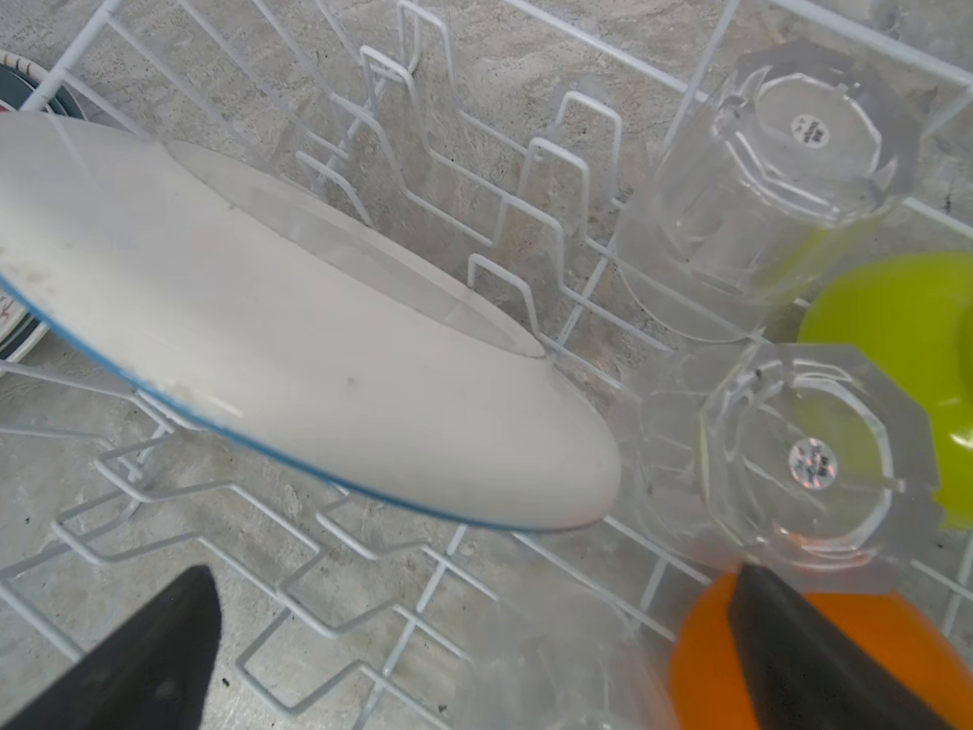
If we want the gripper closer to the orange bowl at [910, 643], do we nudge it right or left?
Right.

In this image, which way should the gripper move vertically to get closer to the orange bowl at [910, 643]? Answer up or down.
Down.

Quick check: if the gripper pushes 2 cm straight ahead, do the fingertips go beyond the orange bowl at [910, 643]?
No.

